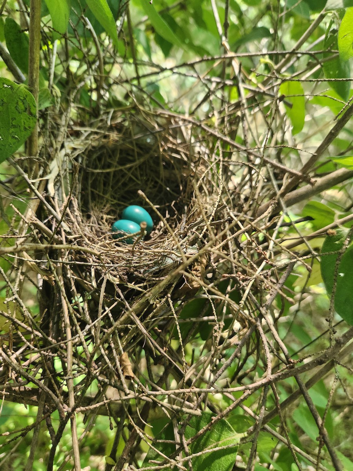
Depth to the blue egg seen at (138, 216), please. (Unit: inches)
12.3 in
